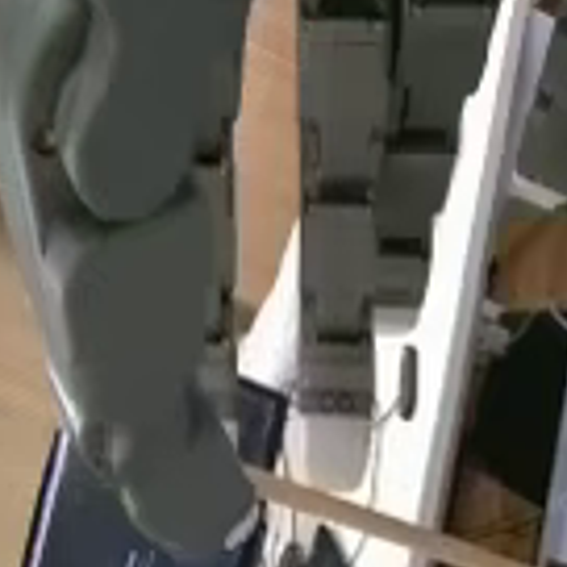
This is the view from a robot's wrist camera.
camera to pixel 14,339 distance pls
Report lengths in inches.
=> 95.0 in.
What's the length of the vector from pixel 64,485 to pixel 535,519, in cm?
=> 114.3 cm.
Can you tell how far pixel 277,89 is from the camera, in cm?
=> 266.6 cm.
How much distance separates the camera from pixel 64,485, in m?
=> 0.833 m.
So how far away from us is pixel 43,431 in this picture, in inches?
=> 93.6 in.
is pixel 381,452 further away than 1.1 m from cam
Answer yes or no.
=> No.
